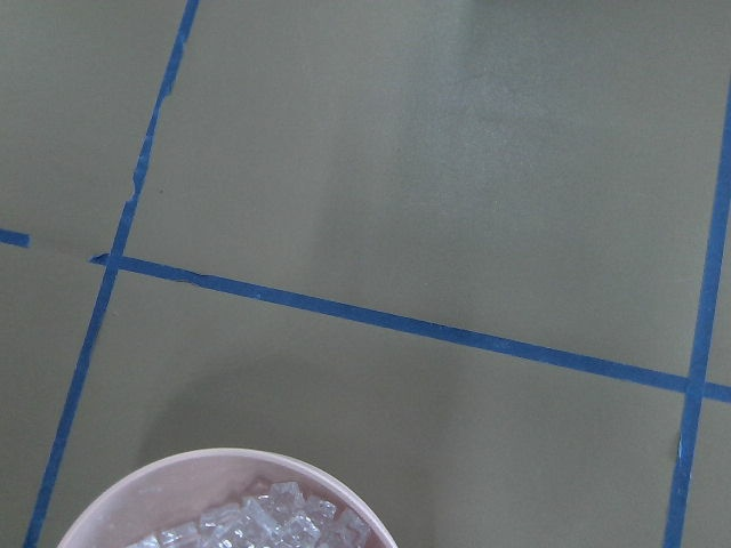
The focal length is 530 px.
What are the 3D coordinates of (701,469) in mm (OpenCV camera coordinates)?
(207, 122, 326)

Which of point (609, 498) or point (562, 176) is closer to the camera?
point (609, 498)

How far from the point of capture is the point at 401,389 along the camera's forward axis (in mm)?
352

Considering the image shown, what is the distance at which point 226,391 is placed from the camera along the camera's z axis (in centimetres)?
36.5

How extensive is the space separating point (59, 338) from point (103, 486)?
11.0 cm

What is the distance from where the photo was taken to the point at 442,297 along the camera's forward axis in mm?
359

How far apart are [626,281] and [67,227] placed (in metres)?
0.401

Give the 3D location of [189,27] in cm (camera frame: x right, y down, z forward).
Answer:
(-14.0, -19.2, 41.4)

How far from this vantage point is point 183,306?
378mm

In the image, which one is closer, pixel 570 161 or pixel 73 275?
pixel 570 161

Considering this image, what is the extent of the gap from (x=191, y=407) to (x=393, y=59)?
28.9cm

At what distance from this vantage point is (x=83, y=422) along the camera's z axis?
1.220ft

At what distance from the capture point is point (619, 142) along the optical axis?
1.192 feet

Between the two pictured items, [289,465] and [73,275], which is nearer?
[289,465]

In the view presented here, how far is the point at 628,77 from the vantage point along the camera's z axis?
37.0 cm

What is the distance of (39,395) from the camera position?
0.379 m

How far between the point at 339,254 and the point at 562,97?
0.192 m

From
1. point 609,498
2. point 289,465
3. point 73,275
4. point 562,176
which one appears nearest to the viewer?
point 289,465

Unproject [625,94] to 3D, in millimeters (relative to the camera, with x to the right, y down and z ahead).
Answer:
(180, -125, 368)

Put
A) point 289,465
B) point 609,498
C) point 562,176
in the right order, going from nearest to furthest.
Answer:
1. point 289,465
2. point 609,498
3. point 562,176

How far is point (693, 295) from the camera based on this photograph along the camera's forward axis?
34.2cm

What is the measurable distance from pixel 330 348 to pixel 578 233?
7.29 inches

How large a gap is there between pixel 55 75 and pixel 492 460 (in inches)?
17.29
